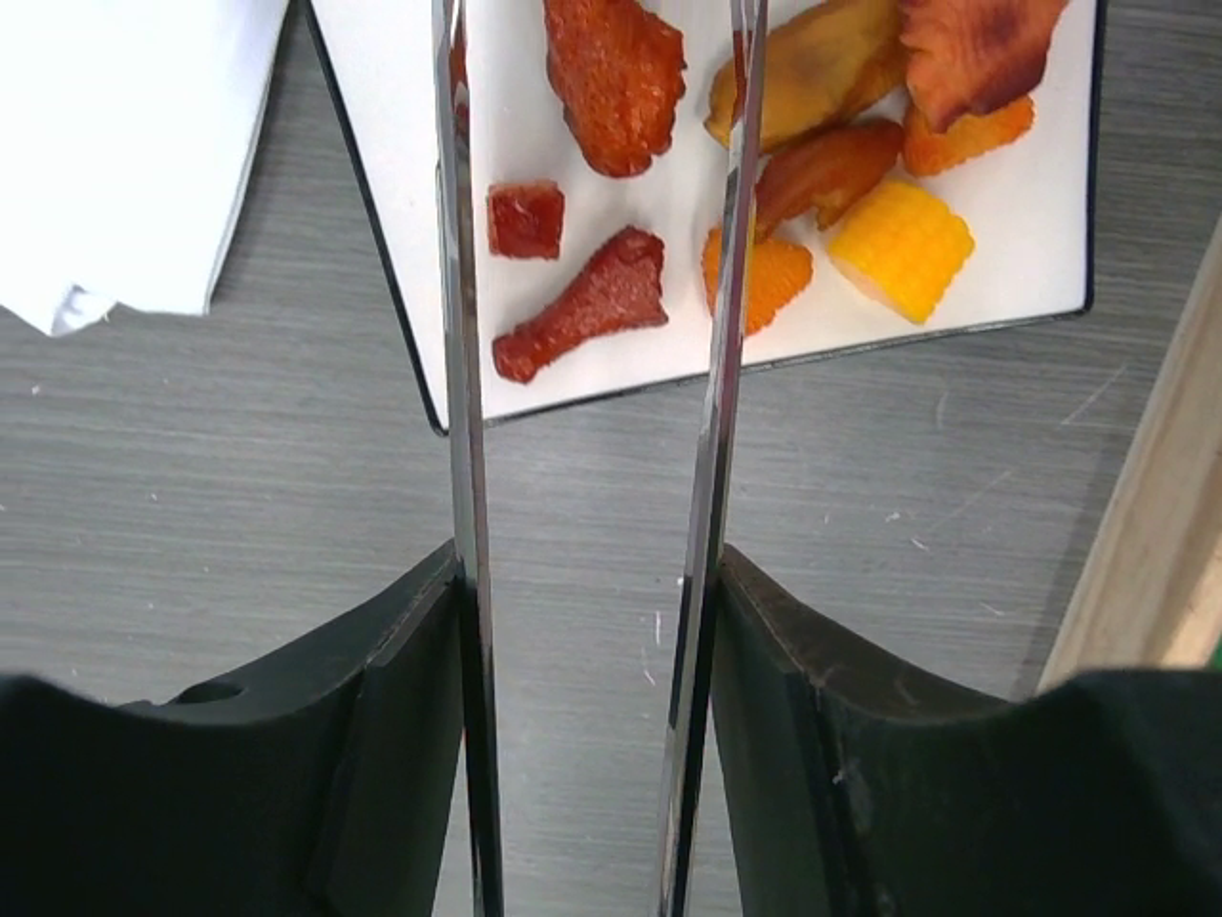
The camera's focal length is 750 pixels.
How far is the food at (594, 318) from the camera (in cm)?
22.6
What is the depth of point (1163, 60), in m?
0.223
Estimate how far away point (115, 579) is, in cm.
30.4
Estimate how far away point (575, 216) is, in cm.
22.9
